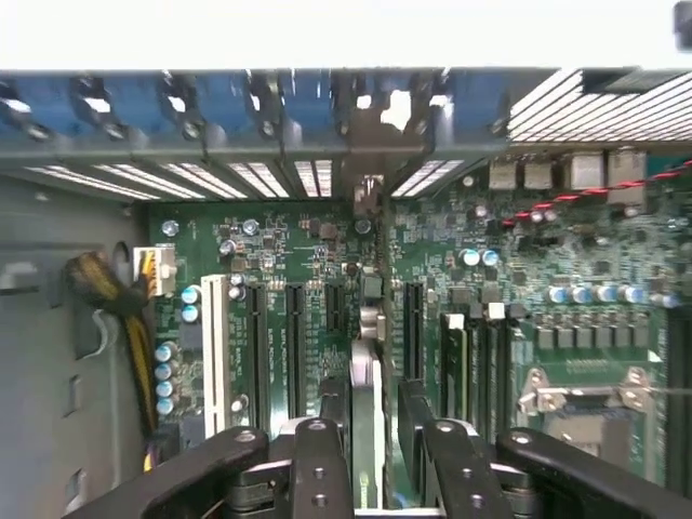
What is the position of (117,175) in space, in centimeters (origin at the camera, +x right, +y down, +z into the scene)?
(-7.7, -3.0, 14.3)

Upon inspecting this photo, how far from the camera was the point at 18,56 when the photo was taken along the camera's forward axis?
7.2 cm

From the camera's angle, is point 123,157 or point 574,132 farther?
point 574,132

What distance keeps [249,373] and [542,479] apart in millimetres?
162

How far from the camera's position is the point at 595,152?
0.642 ft

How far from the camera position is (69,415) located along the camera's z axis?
16.3cm

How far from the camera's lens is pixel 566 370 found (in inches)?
8.97

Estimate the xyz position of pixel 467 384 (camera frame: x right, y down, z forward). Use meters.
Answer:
(0.065, 0.063, 0.224)

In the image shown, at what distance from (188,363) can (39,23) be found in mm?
180

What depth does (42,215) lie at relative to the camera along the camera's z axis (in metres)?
0.148

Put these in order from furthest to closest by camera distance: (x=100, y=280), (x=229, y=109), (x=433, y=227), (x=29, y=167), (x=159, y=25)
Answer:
(x=433, y=227)
(x=100, y=280)
(x=29, y=167)
(x=229, y=109)
(x=159, y=25)

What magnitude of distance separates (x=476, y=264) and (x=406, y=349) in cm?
5.8

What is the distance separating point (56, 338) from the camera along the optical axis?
156mm

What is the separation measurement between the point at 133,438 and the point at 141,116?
0.568 ft

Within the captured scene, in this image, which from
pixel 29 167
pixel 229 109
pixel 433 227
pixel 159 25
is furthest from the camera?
pixel 433 227

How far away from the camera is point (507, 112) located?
11.3 cm

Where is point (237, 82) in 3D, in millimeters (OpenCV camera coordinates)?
(-25, -42, 99)

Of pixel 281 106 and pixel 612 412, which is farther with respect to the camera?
pixel 612 412

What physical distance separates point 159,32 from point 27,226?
0.347 ft

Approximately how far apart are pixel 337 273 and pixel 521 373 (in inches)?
4.42

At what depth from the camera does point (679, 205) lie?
228 mm

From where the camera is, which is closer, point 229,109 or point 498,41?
point 498,41

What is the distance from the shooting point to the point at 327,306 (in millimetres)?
220
